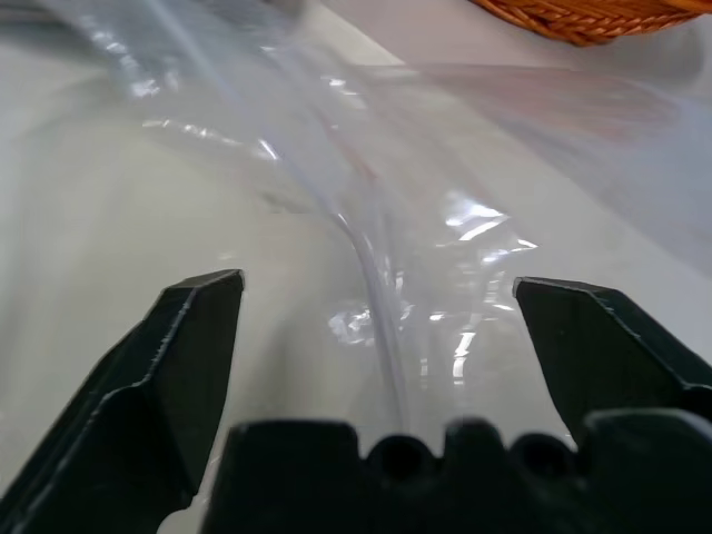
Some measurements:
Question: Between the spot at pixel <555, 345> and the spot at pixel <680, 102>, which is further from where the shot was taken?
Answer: The spot at pixel <680, 102>, I'd say.

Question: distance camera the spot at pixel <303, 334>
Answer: Roughly 125 mm from the viewpoint.

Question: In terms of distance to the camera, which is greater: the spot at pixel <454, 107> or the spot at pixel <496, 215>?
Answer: I'd go with the spot at pixel <454, 107>.

